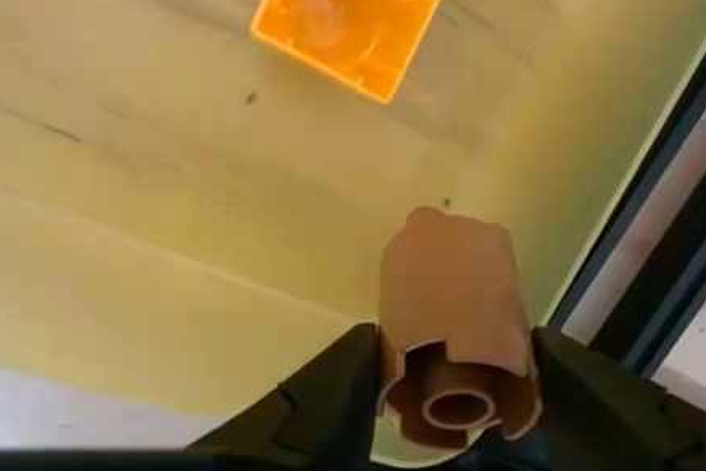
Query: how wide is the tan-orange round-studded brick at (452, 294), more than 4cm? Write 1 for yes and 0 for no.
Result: 0
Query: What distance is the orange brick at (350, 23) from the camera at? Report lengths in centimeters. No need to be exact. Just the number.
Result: 16
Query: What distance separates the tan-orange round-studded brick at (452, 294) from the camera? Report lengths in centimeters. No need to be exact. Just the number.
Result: 10
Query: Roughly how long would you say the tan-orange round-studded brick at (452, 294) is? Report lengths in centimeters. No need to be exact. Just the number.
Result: 5
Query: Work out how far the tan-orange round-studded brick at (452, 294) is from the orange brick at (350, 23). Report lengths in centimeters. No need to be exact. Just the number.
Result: 10
